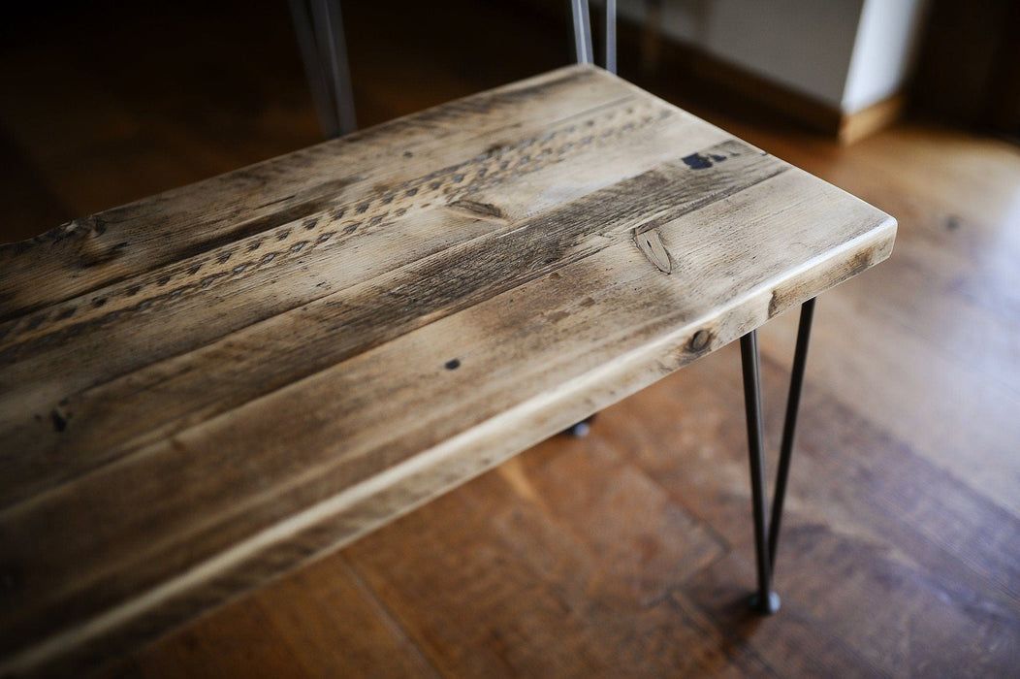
- Can you tell how far the metal leg rod at (757, 470) is from the camera? I need it in metres. Round it. Number only.
= 1.4
